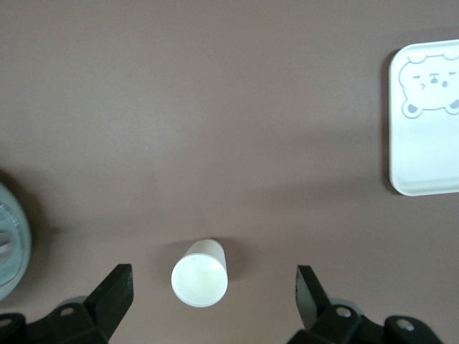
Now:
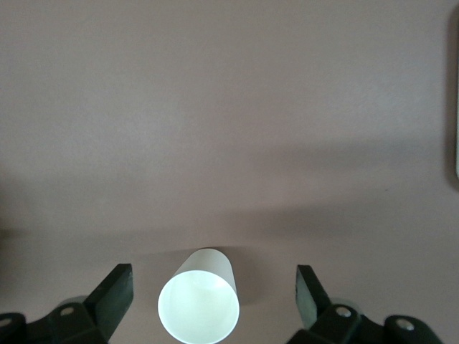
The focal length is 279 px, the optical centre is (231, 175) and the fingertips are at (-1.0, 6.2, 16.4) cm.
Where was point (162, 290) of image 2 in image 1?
[173, 269]
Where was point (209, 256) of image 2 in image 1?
[207, 244]
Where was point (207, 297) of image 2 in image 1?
[205, 274]
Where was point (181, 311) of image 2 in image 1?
[187, 284]
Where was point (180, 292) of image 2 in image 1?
[186, 270]
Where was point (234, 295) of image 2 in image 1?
[224, 273]
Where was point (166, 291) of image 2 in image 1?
[176, 269]
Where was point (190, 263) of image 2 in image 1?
[193, 249]
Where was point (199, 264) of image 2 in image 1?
[200, 250]
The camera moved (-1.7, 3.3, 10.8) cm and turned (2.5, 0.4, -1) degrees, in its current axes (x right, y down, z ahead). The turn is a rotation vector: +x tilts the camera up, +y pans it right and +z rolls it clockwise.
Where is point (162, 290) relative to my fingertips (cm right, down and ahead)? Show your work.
Match in image 1: (173, 269)
Lens distortion: small
With the camera's turn undone = (173, 269) rotated by (-2.5, -0.4, 1) degrees = (168, 282)
Shift in y = 282 - 290 = -8 px, too small to triangulate
Depth ≈ 26.4 cm
Right of the camera = (x - centre x) * depth / focal length = (162 - 231) * 26.4 / 279 = -6.5 cm
Down from the camera = (y - centre y) * depth / focal length = (290 - 175) * 26.4 / 279 = 10.9 cm
From the fingertips = (right, down, depth) - fingertips = (-6.5, 10.9, 26.4) - (-1.0, 6.2, 16.4) = (-5.5, 4.7, 10.0) cm
Would the fingertips close on that exact spot? no
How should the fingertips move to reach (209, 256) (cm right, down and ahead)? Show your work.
Match in image 1: (207, 244)
Lens distortion: small
With the camera's turn undone = (207, 244) rotated by (-2.5, -0.4, 1) degrees = (203, 257)
Shift in x = 203 - 209 = -6 px, too small to triangulate
Depth ≈ 30.5 cm
Right of the camera ≈ -2.5 cm
Down from the camera ≈ 9.0 cm
From the fingertips = (right, down, depth) - fingertips = (-2.5, 9.0, 30.5) - (-1.0, 6.2, 16.4) = (-1.5, 2.8, 14.1) cm
Would the fingertips close on that exact spot? no
